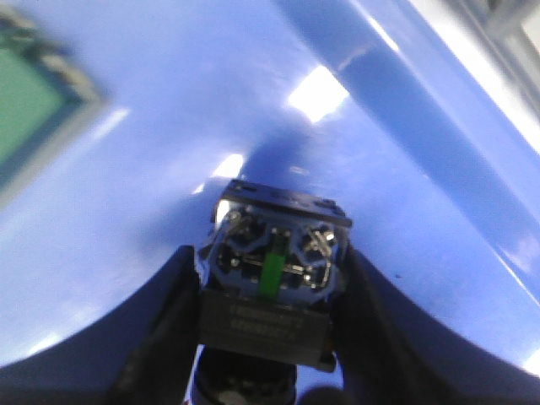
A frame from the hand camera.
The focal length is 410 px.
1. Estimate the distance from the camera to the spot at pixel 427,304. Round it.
~0.17 m
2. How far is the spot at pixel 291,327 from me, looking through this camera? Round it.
~0.10 m
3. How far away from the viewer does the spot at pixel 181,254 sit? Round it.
~0.11 m
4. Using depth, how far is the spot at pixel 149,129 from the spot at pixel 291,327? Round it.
~0.10 m
